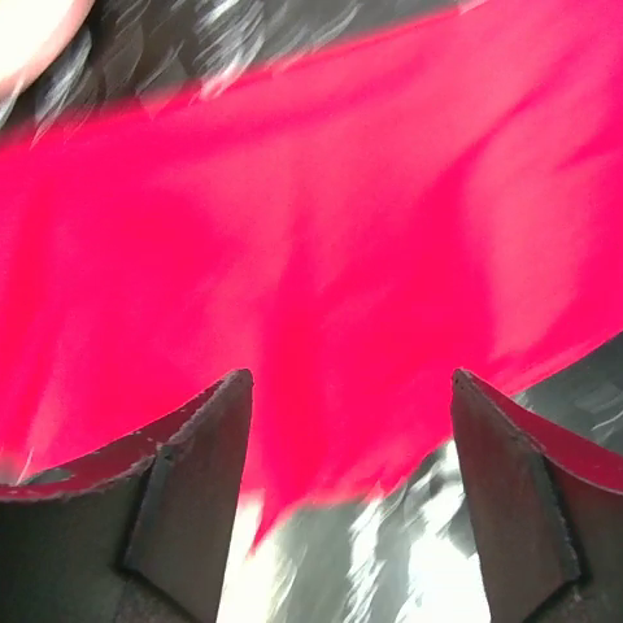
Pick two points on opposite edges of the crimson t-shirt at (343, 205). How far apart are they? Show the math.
Actual span: about 28.0 cm
Edge pixels: (301, 57), (417, 463)
Span in pixels = sqrt((417 - 301)^2 + (463 - 57)^2) = 422 px
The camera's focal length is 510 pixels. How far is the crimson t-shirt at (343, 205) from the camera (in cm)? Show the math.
Distance from the camera = focal length * actual span / span in pixels = 510 * 28.0 / 422 = 33.8 cm
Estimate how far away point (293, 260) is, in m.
0.334
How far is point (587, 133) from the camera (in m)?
0.315
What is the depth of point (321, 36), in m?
0.346
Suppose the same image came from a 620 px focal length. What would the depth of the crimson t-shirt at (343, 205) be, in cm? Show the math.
Distance from the camera = focal length * actual span / span in pixels = 620 * 28.0 / 422 = 41.1 cm
